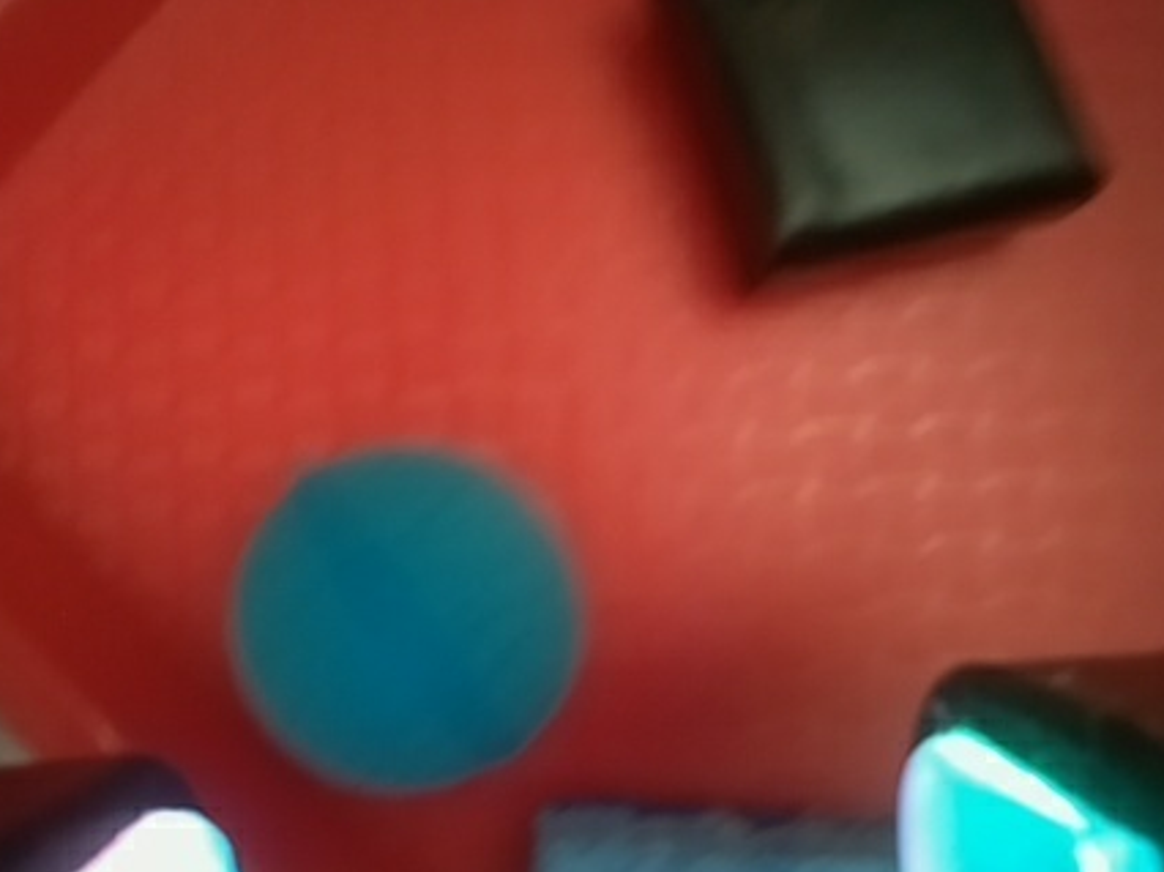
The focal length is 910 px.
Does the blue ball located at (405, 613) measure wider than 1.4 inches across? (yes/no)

Yes

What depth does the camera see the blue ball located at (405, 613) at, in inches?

4.8 inches

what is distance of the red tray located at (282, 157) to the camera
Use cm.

12.7 centimetres

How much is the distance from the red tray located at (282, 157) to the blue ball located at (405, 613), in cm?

6.7 centimetres

